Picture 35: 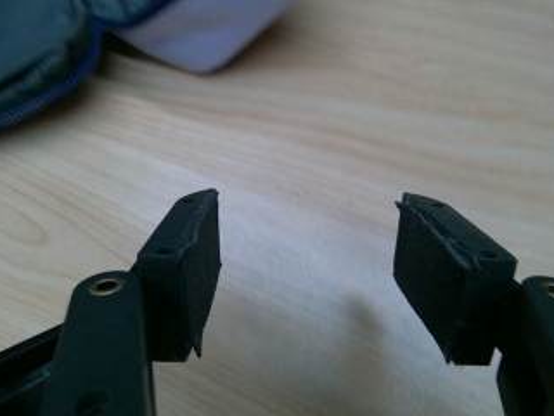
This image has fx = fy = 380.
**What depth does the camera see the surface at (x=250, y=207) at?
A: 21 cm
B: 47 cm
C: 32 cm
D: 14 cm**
D

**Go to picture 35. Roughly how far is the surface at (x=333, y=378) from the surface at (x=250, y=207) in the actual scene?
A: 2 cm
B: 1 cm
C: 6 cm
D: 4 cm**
C

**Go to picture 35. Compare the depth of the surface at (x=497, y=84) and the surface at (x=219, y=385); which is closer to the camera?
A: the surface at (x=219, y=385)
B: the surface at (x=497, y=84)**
A

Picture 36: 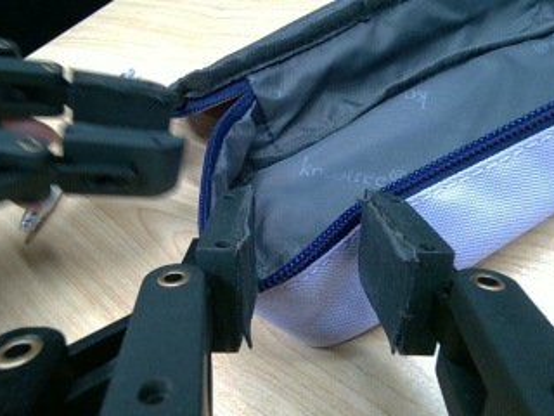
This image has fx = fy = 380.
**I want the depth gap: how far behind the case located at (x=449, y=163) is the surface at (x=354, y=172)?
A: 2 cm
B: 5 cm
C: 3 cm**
B

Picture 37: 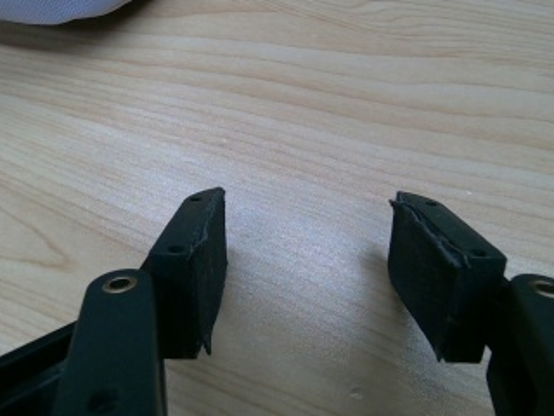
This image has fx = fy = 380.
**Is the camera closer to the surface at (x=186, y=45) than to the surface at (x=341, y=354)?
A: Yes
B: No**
B

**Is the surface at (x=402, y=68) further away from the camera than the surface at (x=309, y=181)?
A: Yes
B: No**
A

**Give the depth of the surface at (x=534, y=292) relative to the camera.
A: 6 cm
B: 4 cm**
A

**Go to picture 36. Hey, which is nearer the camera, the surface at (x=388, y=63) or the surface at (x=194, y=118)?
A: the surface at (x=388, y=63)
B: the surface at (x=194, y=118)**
A

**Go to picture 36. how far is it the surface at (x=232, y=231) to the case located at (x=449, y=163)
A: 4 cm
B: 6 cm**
B

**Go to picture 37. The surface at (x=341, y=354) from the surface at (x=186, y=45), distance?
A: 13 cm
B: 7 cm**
A

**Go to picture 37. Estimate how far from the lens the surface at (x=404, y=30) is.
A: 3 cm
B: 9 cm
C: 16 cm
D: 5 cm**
C

